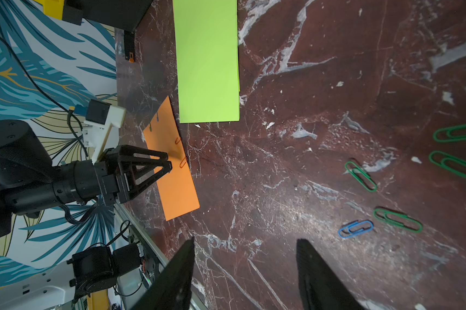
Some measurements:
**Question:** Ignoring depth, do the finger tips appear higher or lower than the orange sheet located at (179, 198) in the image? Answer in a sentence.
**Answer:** The finger tips are lower in the image.

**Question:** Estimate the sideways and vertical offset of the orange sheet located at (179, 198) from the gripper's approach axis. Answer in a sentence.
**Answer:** To center the orange sheet located at (179, 198) on the tool axis, the gripper moves 13 cm left and 16 cm down.

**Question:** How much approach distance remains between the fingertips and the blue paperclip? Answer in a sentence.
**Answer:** The gripper's remaining advance to be level with the blue paperclip is 5 cm.

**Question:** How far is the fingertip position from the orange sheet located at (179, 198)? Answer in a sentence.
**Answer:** The Euclidean distance from the gripper fingertips to the orange sheet located at (179, 198) is 30 cm.

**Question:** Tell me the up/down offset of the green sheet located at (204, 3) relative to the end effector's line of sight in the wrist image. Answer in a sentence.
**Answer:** In the tool frame, the up-or-down offset from the tool line to the green sheet located at (204, 3) is 14 cm up.

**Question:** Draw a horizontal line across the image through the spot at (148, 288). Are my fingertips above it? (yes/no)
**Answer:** Yes.

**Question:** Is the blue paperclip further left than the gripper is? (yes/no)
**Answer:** no

